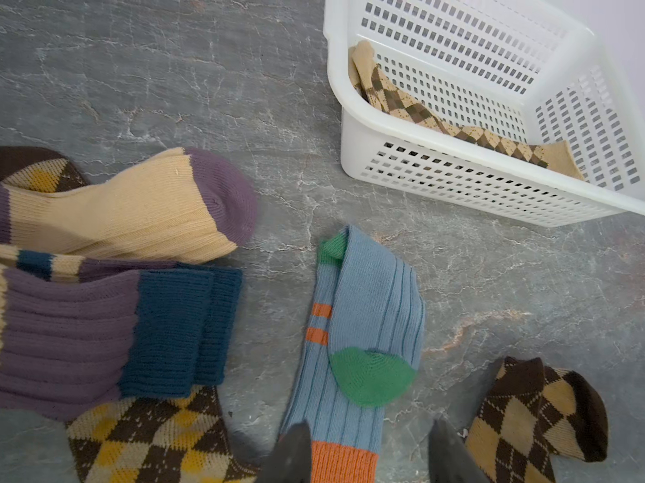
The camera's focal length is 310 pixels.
**In this image, how far are the gripper's fingertips from the dark brown-yellow argyle sock located at (165, 479)?
A. 9.1 inches
B. 3.6 inches
C. 5.7 inches
D. 14.3 inches**
C. 5.7 inches

